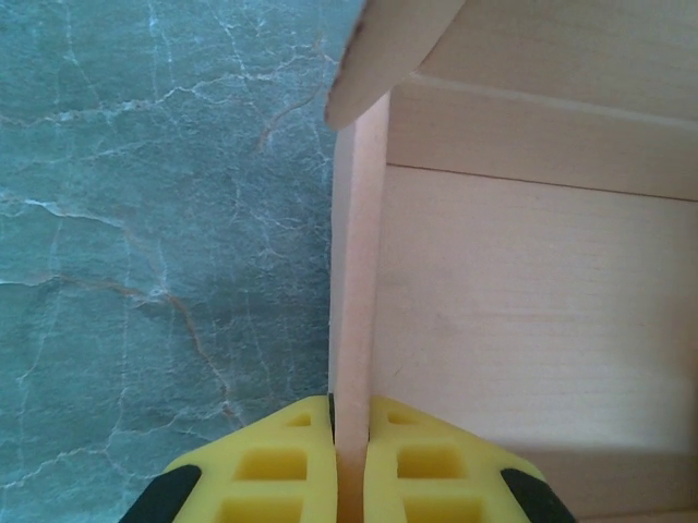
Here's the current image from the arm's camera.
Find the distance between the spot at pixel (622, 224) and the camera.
~13.6cm
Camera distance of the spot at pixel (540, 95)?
~9.5cm
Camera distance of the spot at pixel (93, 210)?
~11.5cm
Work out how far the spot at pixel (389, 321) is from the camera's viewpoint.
~12.3cm
